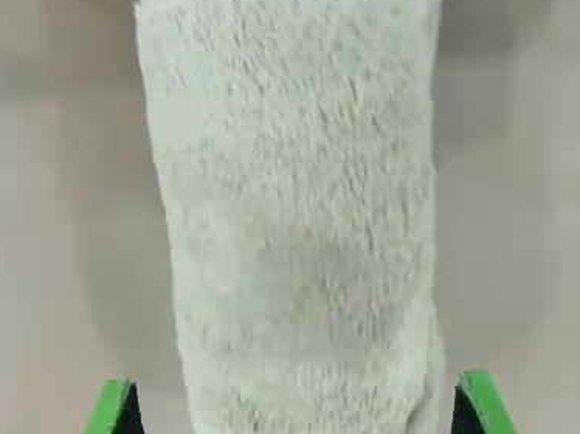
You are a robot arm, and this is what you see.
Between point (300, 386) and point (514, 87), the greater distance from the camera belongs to point (514, 87).
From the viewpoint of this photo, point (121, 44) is 20.6cm away.
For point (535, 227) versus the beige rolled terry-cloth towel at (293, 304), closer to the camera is the beige rolled terry-cloth towel at (293, 304).
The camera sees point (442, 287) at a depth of 24.2cm.
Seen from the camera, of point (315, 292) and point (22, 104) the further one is point (22, 104).
